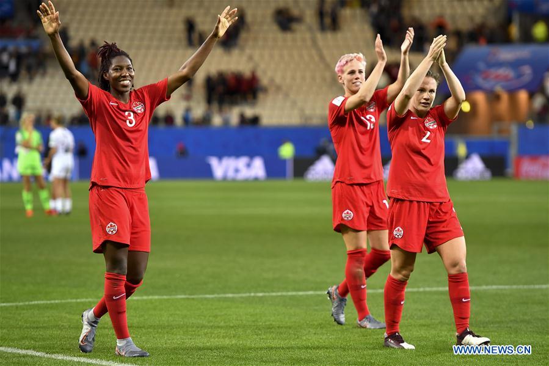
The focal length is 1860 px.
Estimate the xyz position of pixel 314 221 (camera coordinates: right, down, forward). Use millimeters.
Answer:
(865, 826, 39844)

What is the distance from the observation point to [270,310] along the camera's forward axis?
59.8 ft

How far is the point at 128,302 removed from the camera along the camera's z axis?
19172 mm

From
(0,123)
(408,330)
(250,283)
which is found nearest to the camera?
(408,330)

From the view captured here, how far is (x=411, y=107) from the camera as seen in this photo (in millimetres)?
14602

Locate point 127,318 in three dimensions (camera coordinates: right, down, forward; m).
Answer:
(-1.37, 1.26, 17.34)

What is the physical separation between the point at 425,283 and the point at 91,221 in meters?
9.32

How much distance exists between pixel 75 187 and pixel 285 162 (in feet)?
44.9

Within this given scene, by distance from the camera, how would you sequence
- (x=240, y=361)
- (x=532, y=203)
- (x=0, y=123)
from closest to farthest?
(x=240, y=361) < (x=532, y=203) < (x=0, y=123)

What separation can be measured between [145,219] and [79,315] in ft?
13.3

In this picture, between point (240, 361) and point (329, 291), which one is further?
point (329, 291)

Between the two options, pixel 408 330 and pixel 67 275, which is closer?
pixel 408 330

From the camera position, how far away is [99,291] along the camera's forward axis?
20719mm

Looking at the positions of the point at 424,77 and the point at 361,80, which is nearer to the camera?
the point at 424,77

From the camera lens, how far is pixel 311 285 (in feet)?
72.0

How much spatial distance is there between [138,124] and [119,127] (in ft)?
0.73

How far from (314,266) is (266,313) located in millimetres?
7309

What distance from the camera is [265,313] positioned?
58.6 ft

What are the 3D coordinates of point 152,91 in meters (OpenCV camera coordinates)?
(-0.92, -0.69, 13.98)

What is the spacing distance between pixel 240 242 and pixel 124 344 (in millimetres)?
18149

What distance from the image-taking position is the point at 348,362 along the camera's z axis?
13.3m

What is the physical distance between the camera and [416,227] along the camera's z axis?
46.3 ft

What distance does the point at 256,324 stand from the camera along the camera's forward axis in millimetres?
16578
